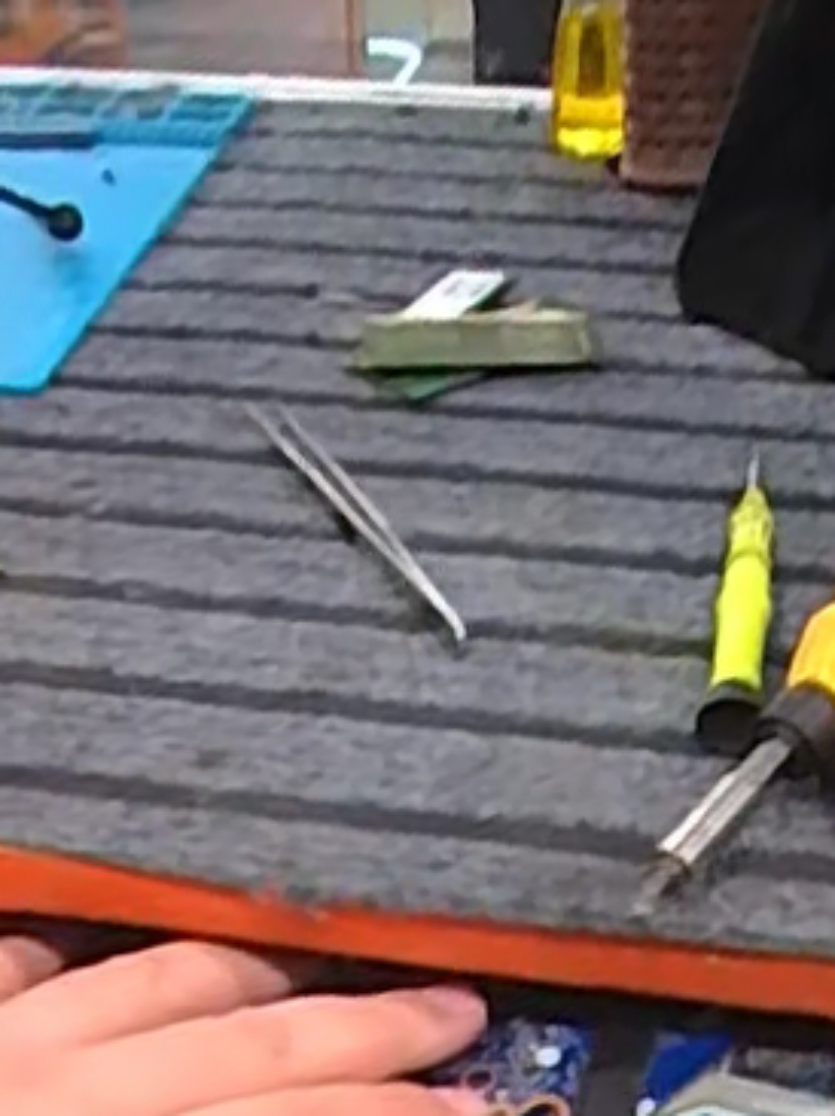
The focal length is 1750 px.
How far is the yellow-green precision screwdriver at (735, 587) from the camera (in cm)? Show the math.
Edges: (759, 456), (714, 753)
Real size parallel to the image plane ≈ 6.9 cm
Apparent size = sqrt((759 - 714)^2 + (753 - 456)^2) = 300 px
Depth = focal length * real size / apparent size = 1750 * 6.9 / 300 = 40.2 cm
